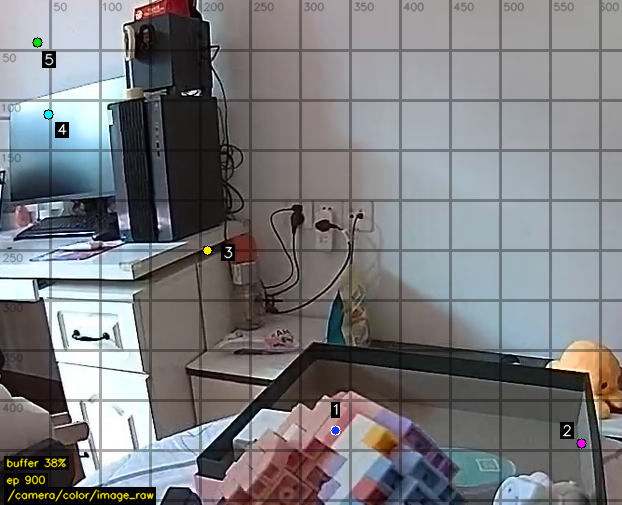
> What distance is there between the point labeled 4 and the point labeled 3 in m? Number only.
0.74
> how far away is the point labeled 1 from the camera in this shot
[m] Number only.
0.10
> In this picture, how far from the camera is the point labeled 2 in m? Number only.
0.45
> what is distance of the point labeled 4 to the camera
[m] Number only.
1.65
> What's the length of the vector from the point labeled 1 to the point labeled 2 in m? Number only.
0.44
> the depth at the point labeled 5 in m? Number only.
1.83
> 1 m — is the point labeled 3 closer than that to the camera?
No
